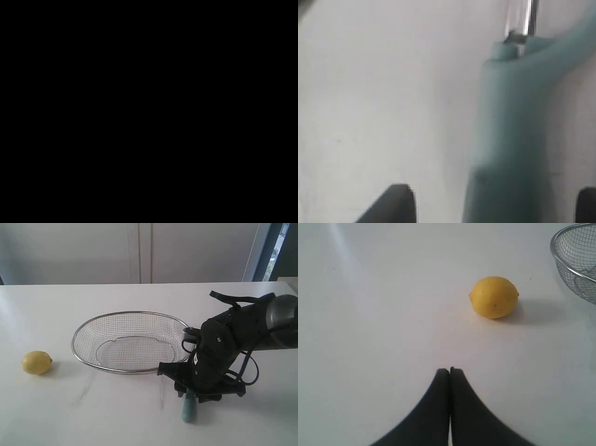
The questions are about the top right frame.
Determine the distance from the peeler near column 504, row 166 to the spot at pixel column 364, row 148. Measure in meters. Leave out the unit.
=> 0.043
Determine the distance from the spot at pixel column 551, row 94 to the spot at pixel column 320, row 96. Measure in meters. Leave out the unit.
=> 0.063
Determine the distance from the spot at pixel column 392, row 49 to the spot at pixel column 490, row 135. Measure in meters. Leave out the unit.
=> 0.036
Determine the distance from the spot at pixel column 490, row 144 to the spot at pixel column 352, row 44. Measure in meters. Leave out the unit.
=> 0.047
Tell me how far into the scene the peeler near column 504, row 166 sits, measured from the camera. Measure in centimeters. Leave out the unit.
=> 12.1
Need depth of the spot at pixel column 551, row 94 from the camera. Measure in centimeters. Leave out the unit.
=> 12.7
